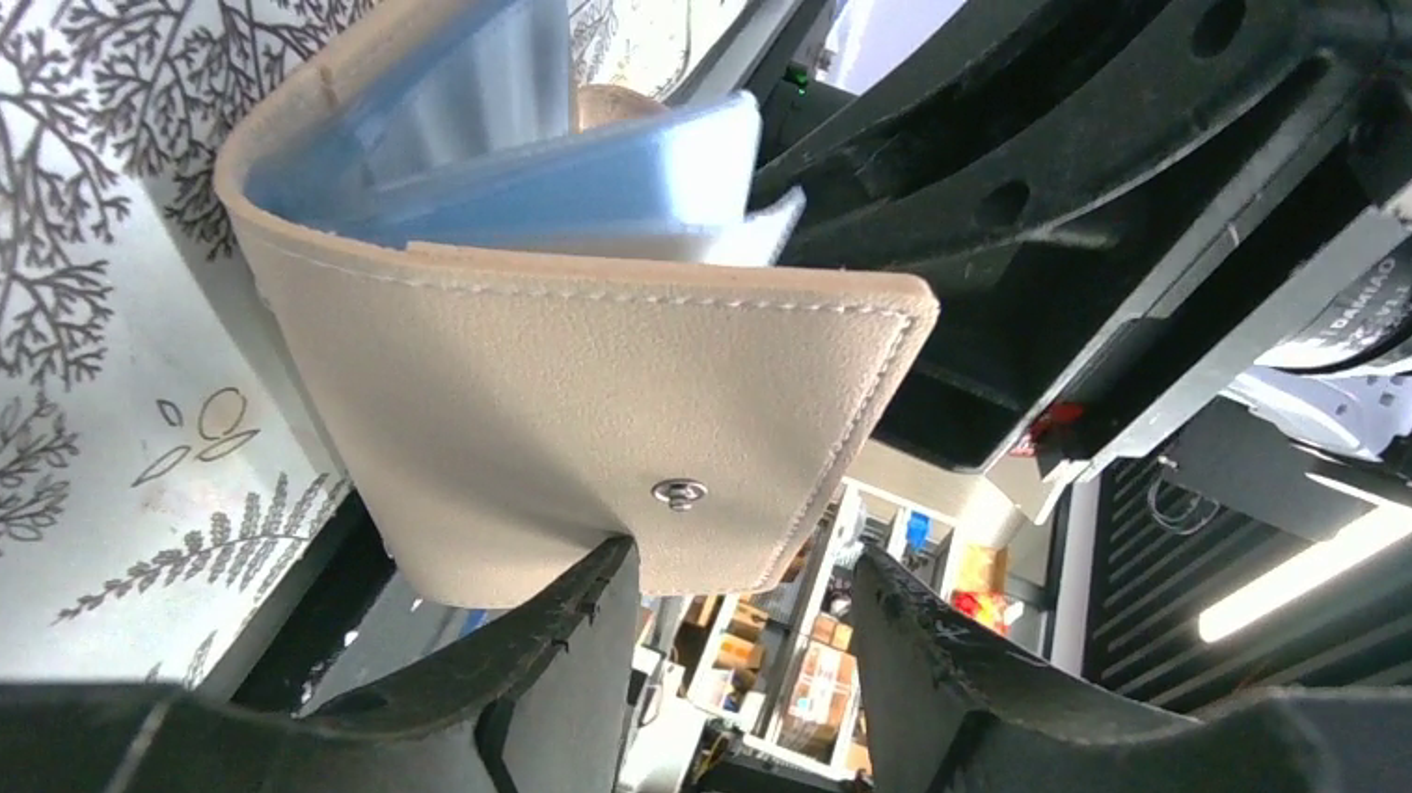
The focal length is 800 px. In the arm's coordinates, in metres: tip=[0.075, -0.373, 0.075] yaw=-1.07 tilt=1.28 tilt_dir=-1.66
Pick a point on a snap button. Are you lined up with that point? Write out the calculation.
Snap button: pixel (680, 492)
Going straight down, the gripper lands at: (739, 555)
Gap right in the picture ≈ 0.006 m (measured in the arm's xy plane; from this camera angle, the point appears left of the landing spot)
Gap up in the picture ≈ 0.028 m
Picture right, in the arm's axes = (cos(yaw), sin(yaw)) = (cos(-1.07), sin(-1.07)) = (0.480, -0.877)
Picture up, in the arm's axes = (-sin(yaw), cos(yaw)) = (0.877, 0.480)
Move = gap right × picture right + gap up × picture up = 0.006 × (0.480, -0.877) + 0.028 × (0.877, 0.480) = (0.027, 0.008) m
New position = tip + move = (0.075, -0.373) + (0.027, 0.008) = (0.102, -0.365) m
Distance to move = √(0.027² + 0.008²) = 0.028 m
Lined up (within 0.02 m)? 0.028 ≥ 0.02, so no
